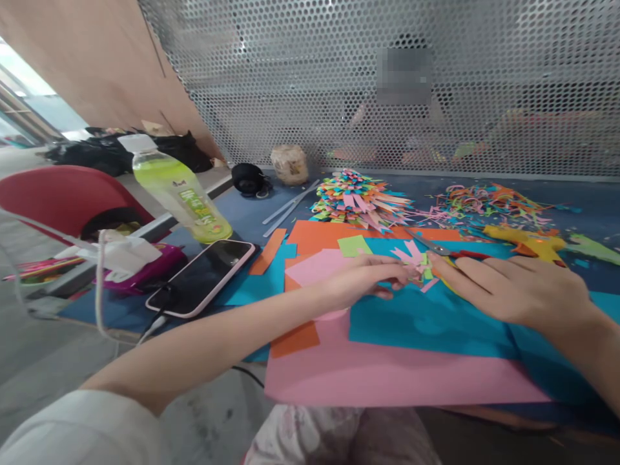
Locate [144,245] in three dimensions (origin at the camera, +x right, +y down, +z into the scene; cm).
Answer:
(-23.2, 2.5, 31.2)

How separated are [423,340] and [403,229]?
0.227 m

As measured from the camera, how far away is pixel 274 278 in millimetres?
300

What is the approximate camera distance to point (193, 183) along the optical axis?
30.8cm

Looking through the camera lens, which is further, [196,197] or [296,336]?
[196,197]

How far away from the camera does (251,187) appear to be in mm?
513

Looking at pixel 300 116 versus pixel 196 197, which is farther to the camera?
pixel 300 116

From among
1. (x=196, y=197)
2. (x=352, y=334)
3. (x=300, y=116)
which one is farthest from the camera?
(x=300, y=116)

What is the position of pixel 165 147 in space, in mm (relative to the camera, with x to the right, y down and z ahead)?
(-1651, -1303, 2537)

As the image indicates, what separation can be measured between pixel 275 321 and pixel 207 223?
9.63 inches

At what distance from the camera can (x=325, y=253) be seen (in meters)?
0.332

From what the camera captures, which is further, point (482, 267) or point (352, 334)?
point (352, 334)

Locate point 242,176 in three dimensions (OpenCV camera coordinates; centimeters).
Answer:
(-16.0, -18.0, 51.2)

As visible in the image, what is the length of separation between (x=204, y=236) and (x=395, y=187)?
1.476ft

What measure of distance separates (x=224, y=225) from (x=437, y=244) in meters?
0.370

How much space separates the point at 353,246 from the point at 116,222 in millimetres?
1093

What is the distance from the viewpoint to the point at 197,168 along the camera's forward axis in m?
2.732

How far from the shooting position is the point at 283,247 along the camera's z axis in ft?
1.162

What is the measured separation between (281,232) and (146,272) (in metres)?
0.210

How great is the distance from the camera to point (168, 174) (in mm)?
279

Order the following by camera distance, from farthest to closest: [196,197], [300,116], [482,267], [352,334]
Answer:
[300,116] → [196,197] → [352,334] → [482,267]

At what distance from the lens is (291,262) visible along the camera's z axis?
1.066ft

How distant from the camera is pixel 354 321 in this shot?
0.226m
